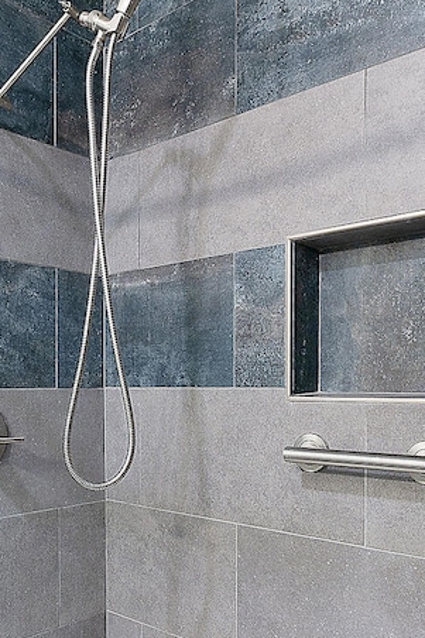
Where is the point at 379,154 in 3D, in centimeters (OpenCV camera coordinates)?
(29, -29, 128)

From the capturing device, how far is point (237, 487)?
56.1 inches

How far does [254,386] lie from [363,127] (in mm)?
529

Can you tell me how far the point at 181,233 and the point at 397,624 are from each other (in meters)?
0.93

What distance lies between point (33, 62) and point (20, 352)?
66cm

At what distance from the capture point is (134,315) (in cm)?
167

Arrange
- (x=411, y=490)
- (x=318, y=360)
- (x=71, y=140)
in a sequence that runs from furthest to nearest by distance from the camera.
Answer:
(x=71, y=140)
(x=318, y=360)
(x=411, y=490)

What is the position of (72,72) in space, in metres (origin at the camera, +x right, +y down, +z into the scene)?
(-0.35, -0.59, 1.71)

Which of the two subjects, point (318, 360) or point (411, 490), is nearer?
point (411, 490)

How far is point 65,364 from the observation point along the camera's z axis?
5.29ft

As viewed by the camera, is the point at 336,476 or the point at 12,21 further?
the point at 12,21

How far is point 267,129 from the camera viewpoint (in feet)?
4.75

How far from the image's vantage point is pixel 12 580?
57.0 inches

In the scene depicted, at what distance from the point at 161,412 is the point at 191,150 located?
0.60m

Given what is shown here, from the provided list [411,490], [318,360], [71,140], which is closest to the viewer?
[411,490]

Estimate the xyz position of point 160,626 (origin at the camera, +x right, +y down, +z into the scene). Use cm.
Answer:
(-12, 73, 154)

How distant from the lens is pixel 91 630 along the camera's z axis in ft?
5.29

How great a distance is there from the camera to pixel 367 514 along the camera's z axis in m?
1.23

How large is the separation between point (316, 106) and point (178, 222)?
0.40 m

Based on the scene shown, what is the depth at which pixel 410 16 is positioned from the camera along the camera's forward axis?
4.15 ft

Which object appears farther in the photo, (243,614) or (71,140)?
(71,140)

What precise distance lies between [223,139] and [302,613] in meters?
1.00

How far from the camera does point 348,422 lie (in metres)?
1.27
